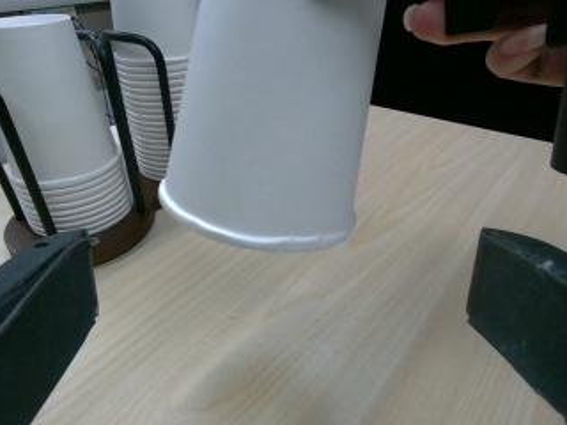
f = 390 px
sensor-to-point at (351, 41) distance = 4.2 inches
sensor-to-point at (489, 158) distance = 15.4 inches
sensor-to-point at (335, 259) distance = 10.2 inches
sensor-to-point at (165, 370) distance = 7.3 inches
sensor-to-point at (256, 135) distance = 4.4 inches
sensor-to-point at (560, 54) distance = 6.3 inches
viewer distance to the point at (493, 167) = 14.8 inches
